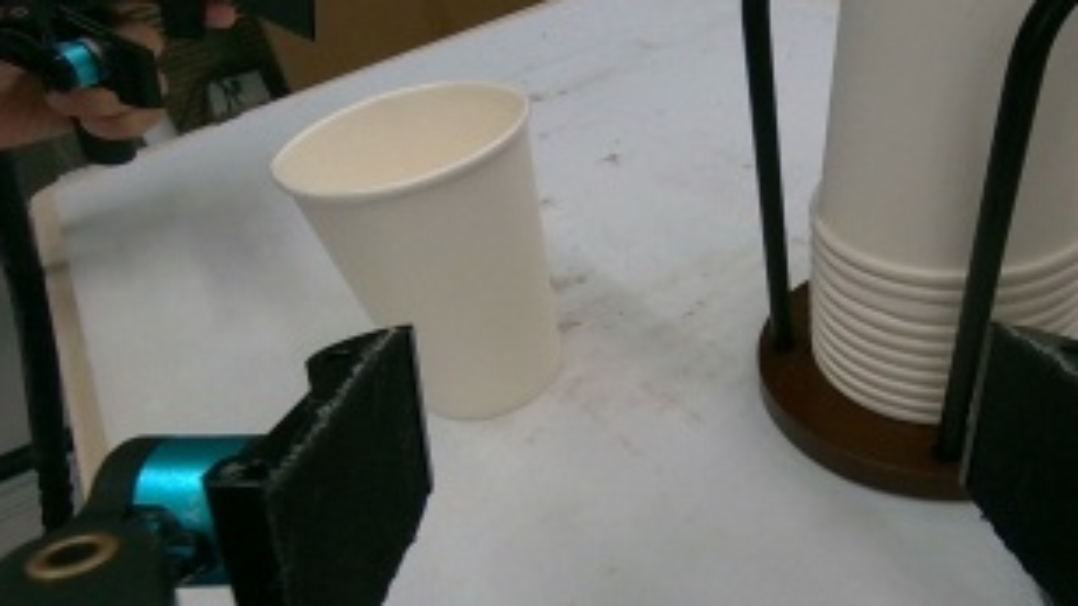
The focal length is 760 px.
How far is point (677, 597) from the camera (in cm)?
19.6
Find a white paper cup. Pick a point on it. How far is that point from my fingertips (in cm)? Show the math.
Where the fingertips would meet: pixel (696, 470), depth ~ 11.2 cm
White paper cup: pixel (432, 246), depth ~ 20.8 cm
Ahead = object depth - fingertip depth = 20.8 - 11.2 = 9.6 cm
Right of the fingertips ~ -6.4 cm
Down from the fingertips ~ -5.4 cm
Straight-line distance = sqrt(ahead**2 + right**2 + down**2) = sqrt(9.6**2 + (-6.4)**2 + (-5.4)**2) = 12.7 cm
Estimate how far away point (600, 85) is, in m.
0.482
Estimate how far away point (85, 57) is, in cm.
27.3
